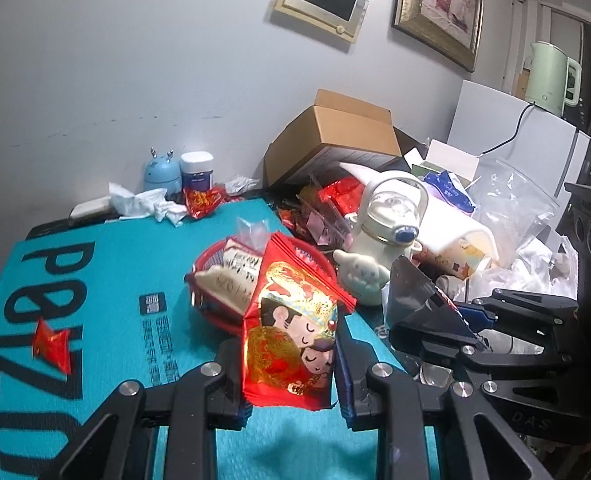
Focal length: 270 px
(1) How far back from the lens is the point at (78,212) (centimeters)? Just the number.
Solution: 44.3
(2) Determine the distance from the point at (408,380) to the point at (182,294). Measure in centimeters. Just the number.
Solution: 34.6
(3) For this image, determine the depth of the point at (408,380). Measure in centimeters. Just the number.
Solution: 7.0
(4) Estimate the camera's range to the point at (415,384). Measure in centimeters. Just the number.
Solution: 6.8
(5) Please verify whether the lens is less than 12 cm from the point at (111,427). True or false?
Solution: True.
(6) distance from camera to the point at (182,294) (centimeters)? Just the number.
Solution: 35.5
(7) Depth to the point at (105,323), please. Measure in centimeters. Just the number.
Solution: 28.2
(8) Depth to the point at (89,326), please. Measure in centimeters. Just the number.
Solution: 27.0
